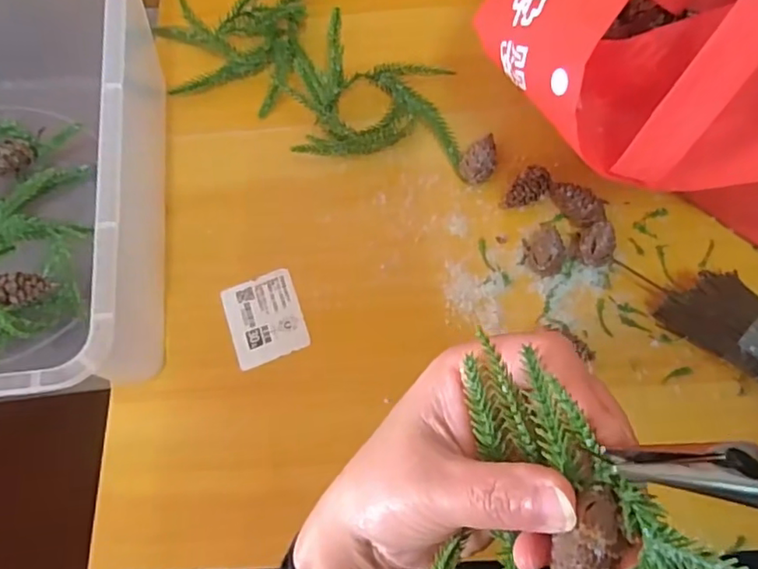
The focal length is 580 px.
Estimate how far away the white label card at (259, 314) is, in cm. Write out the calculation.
Endpoints: (251, 280), (277, 359)
True size ~ 5.6 cm
Size in the image = sqrt((277 - 251)**2 + (359 - 280)**2) = 83 px
Depth = focal length * true size / size in the image = 580 * 5.6 / 83 = 39.1 cm
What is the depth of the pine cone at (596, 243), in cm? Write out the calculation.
Endpoints: (597, 221), (597, 267)
True size ~ 2.9 cm
Size in the image = 267 - 221 = 46 px
Depth = focal length * true size / size in the image = 580 * 2.9 / 46 = 36.6 cm
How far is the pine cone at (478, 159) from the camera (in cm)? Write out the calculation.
Endpoints: (478, 138), (478, 185)
True size ~ 3.2 cm
Size in the image = 185 - 138 = 47 px
Depth = focal length * true size / size in the image = 580 * 3.2 / 47 = 39.5 cm
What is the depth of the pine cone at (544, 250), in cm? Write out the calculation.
Endpoints: (544, 223), (544, 277)
True size ~ 3.5 cm
Size in the image = 277 - 223 = 54 px
Depth = focal length * true size / size in the image = 580 * 3.5 / 54 = 37.6 cm
